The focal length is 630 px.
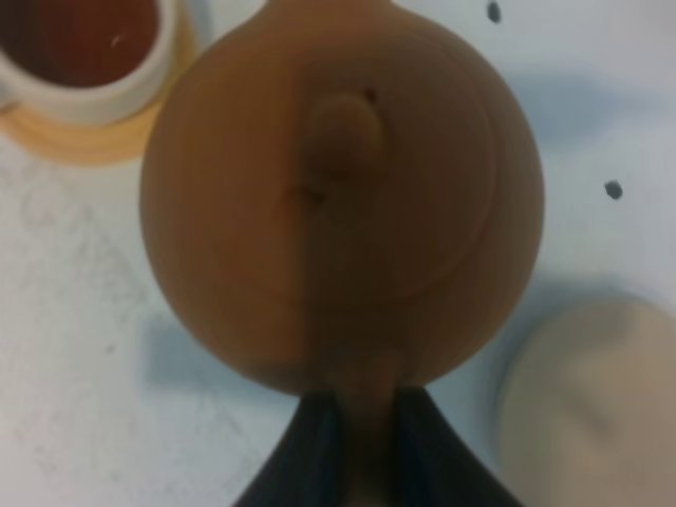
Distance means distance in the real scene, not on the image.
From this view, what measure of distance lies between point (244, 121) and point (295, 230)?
0.027 meters

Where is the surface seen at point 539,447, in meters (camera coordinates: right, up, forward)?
(0.081, -0.076, 0.257)

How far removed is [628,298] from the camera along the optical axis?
28.2cm

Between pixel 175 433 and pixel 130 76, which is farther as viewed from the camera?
pixel 175 433

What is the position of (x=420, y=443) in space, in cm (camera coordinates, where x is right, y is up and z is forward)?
(1.2, -2.7, 9.4)

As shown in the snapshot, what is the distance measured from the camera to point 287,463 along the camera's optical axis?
90 mm

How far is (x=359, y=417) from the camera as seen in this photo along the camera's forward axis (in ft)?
0.350

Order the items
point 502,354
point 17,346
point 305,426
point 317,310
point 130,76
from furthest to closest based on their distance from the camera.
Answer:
point 502,354 → point 17,346 → point 130,76 → point 317,310 → point 305,426

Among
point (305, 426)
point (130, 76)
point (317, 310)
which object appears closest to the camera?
point (305, 426)

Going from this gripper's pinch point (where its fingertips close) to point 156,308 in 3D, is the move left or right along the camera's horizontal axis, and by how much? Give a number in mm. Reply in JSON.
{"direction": "left", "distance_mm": 68}

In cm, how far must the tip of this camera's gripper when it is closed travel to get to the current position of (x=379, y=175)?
5.4

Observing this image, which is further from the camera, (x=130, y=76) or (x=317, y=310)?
(x=130, y=76)

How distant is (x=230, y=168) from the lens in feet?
0.467

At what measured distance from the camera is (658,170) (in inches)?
11.42

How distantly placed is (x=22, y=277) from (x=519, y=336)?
0.621 ft

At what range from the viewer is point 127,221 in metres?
0.222

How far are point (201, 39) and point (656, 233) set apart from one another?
212mm

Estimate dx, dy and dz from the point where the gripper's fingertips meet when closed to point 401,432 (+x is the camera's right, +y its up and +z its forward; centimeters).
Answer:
(0.6, 0.3, -1.9)

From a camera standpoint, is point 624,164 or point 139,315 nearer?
point 139,315

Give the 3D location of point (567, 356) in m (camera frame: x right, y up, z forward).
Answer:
(0.096, -0.041, 0.265)

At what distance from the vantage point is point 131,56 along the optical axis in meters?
0.213

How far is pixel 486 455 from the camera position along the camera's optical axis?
10.21 inches

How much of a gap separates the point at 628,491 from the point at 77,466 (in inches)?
8.59

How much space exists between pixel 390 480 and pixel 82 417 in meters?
0.146

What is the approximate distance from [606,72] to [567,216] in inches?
2.65

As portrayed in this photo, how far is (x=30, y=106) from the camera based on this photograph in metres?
0.196

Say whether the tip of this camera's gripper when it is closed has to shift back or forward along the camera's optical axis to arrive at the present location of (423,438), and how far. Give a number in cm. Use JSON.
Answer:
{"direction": "back", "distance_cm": 2.5}
